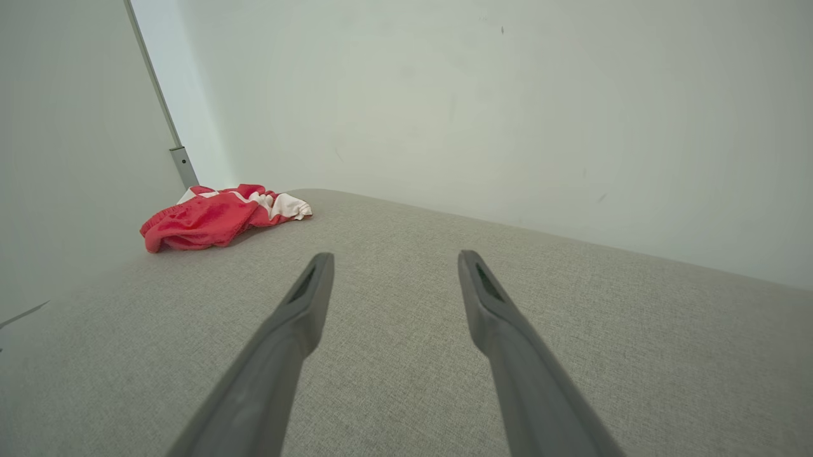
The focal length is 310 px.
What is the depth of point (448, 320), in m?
0.255
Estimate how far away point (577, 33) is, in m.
0.427
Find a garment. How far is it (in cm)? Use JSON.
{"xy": [213, 214], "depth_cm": 40.8}
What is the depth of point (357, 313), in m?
0.270
